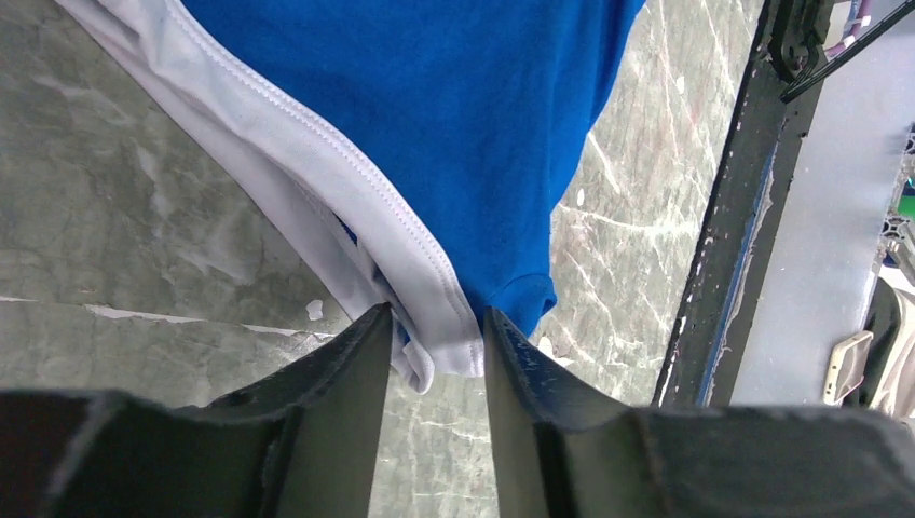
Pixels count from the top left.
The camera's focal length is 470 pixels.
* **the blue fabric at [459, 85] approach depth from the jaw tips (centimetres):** 6.9
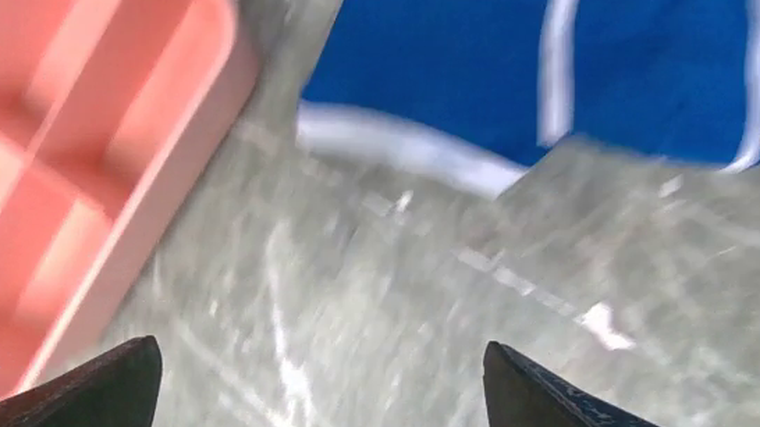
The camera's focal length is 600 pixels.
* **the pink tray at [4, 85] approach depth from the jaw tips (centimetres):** 20.6
